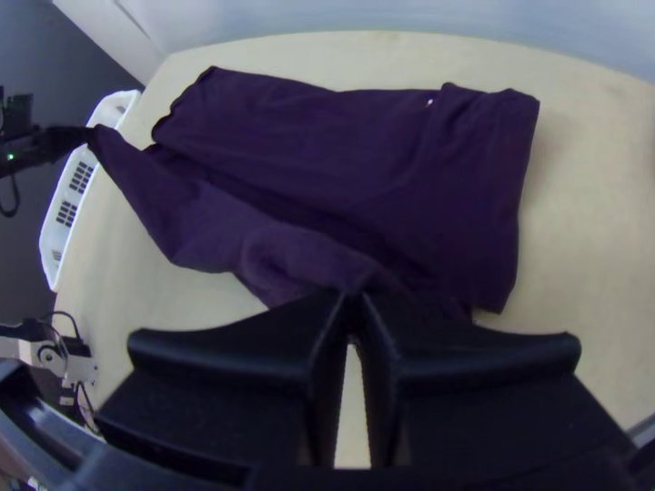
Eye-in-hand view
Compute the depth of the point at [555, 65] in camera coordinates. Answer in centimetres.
24.1

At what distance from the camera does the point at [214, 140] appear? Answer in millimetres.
389

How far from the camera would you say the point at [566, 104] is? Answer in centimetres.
22.9

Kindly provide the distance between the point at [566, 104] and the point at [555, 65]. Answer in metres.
0.062

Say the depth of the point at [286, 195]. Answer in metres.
0.309

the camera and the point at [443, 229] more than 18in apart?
no

